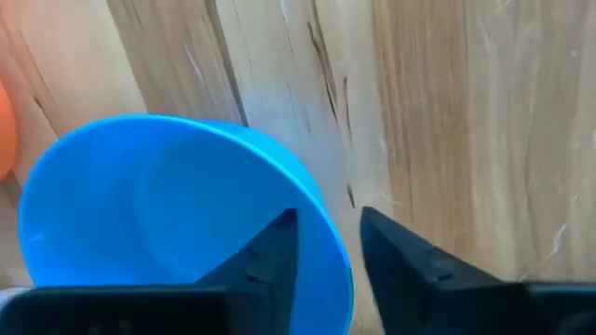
how much further does the gripper need to advance to be level with the orange bowl @ x=6, y=115
A rough figure will do.
48 mm
pointing at the orange bowl @ x=6, y=115: required horizontal and vertical move
A rough figure will do.
Left 153 mm / up 28 mm
If I want the fingers aimed exactly at the blue bowl @ x=155, y=190, how do I shift them without going forward? A rough figure will do.
Left 75 mm / up 0 mm
Estimate how much forward motion is left before the fingertips draw even with the blue bowl @ x=155, y=190. A rough figure will do.
24 mm
